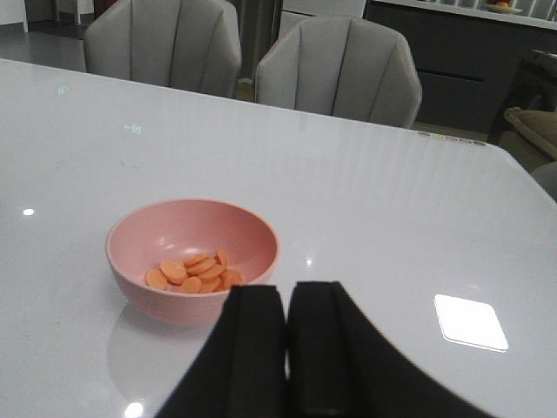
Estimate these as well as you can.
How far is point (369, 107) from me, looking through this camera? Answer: 1240 mm
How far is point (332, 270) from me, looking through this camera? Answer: 431 mm
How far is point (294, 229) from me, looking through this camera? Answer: 489 mm
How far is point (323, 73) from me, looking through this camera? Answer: 1258 mm
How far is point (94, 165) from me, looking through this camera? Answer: 561 mm
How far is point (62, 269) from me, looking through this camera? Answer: 379 mm
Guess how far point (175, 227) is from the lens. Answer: 398 mm
